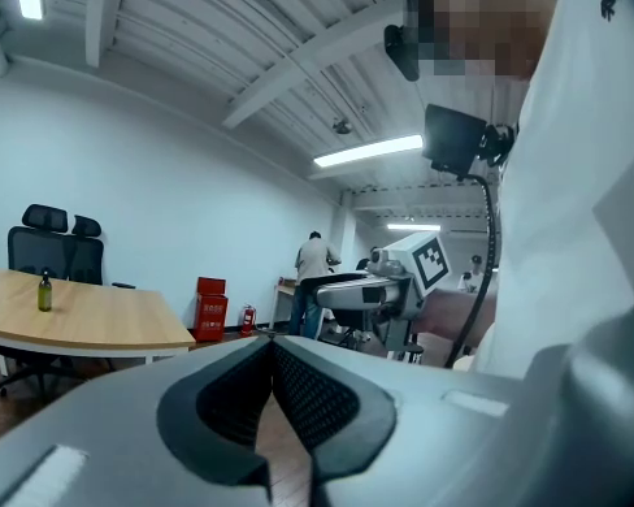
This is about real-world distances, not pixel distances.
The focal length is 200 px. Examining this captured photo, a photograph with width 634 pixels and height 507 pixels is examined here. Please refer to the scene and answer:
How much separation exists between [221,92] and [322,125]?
40.85 inches

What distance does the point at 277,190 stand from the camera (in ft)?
7.261

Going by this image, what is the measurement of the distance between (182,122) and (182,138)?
152mm

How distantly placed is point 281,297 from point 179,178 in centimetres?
173.3

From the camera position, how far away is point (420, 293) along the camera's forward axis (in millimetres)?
244

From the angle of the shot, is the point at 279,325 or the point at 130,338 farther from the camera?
the point at 279,325

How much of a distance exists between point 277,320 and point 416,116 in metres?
2.633

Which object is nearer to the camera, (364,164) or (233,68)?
(233,68)

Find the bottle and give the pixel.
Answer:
(44,290)

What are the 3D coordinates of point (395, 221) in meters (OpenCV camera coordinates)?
(1.580, -0.622, 3.881)

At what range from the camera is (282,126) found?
6.066ft

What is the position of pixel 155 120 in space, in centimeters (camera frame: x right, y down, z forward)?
(-129.3, -112.4, 107.8)

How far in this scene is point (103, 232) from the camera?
934 millimetres

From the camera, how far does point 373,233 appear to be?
446.3 centimetres

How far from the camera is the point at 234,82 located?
1.250 m

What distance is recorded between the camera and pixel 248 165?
1870 mm

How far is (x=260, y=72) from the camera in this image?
45.63 inches
